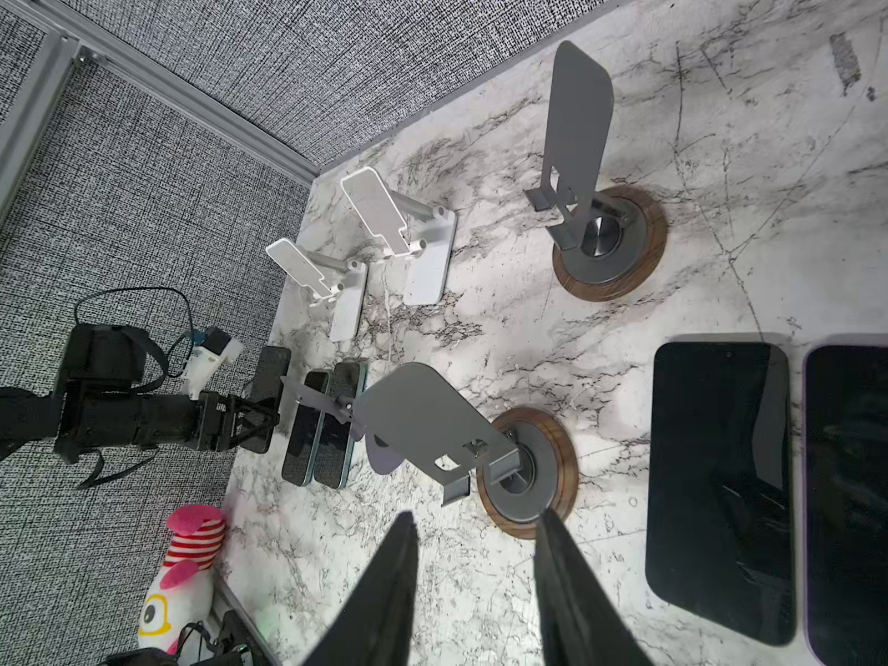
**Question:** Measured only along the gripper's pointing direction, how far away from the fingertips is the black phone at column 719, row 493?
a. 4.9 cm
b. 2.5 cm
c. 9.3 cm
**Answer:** c

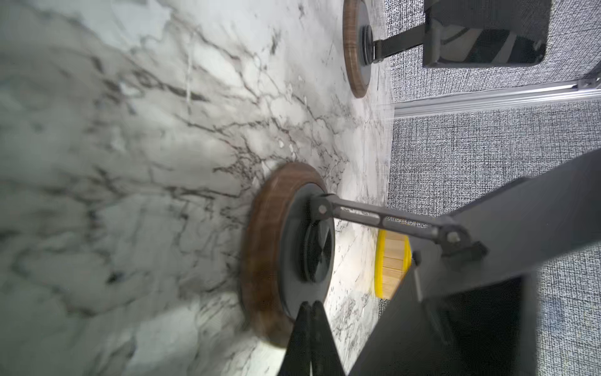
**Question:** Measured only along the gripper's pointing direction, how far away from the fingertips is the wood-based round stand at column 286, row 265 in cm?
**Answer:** 0.7 cm

